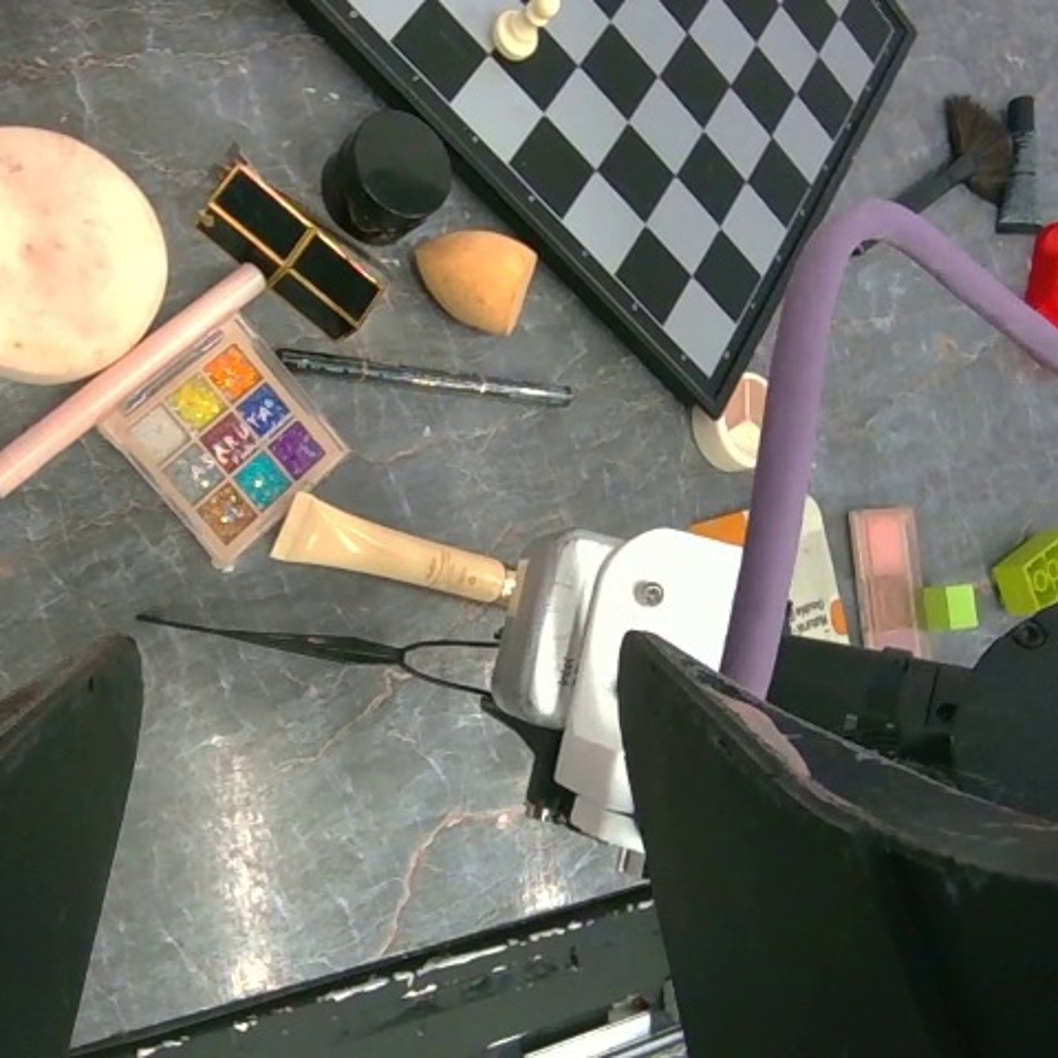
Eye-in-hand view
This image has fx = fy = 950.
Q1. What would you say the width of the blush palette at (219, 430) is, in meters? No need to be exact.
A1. about 0.07 meters

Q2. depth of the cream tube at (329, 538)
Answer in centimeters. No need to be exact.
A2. about 37 centimeters

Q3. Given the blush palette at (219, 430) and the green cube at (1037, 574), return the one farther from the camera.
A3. the green cube

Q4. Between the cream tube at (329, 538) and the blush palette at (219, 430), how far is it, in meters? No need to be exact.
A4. about 0.06 meters

